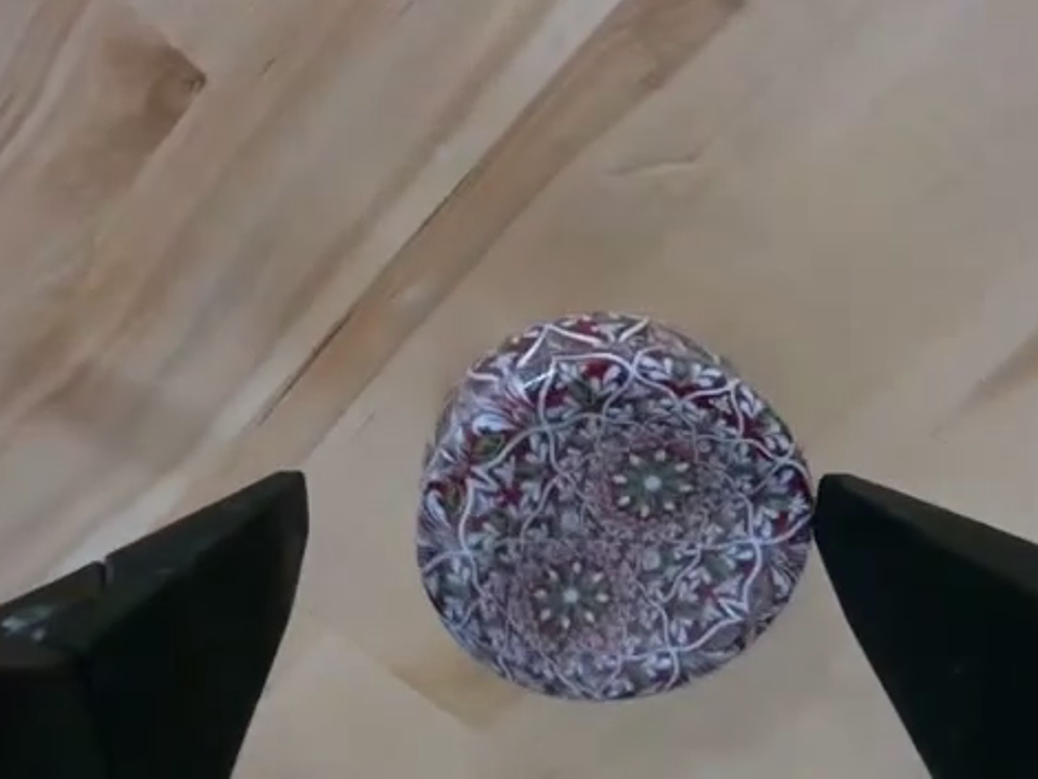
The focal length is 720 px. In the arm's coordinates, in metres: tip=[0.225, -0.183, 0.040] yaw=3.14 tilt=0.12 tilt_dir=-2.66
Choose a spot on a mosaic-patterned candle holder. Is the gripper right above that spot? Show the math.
Mosaic-patterned candle holder: pixel (617, 504)
Spot straight below the gripper: (550, 491)
Error right in the picture ~ 0.011 m
Error up in the picture ~ -0.003 m
Picture right, in the arm's axes = (cos(yaw), sin(yaw)) = (cos(3.14), sin(3.14)) = (-1.000, 0.002)
Picture up, in the arm's axes = (-sin(yaw), cos(yaw)) = (-0.002, -1.000)
Move = error right * picture right + error up * picture up = 0.011 * (-1.000, 0.002) + (-0.003) * (-0.002, -1.000) = (-0.011, 0.003) m
Target = tip + move = (0.225, -0.183) + (-0.011, 0.003) = (0.214, -0.180) m
Length of the move = sqrt((-0.011)**2 + 0.003**2) = 0.011 m
Lined up (within 0.02 m)? 0.011 < 0.02, so yes
